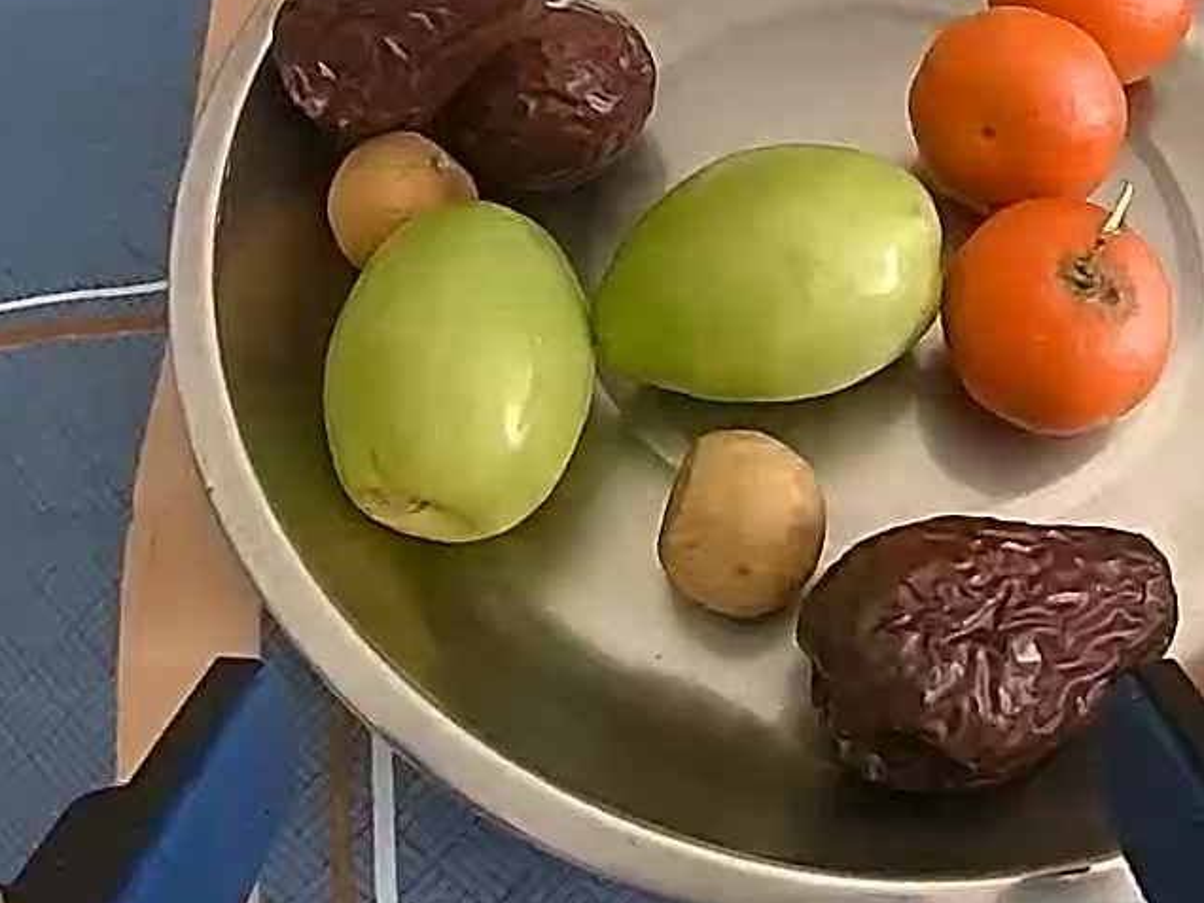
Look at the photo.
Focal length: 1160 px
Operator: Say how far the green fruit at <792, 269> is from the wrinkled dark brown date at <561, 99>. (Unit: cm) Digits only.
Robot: 5.2
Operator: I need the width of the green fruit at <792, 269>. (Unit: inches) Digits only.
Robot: 1.8
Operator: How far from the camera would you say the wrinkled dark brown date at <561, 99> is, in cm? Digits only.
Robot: 18.0
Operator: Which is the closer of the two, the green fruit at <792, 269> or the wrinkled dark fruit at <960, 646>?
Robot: wrinkled dark fruit
